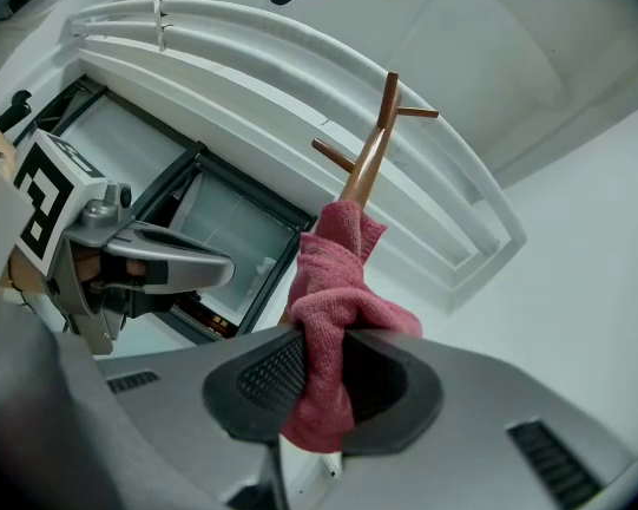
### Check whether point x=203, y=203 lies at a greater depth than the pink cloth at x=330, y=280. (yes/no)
Yes.

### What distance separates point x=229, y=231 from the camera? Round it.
I'd estimate 109 centimetres.

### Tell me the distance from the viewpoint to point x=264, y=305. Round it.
The camera is 83 centimetres from point x=264, y=305.

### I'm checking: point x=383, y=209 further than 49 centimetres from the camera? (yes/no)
Yes.

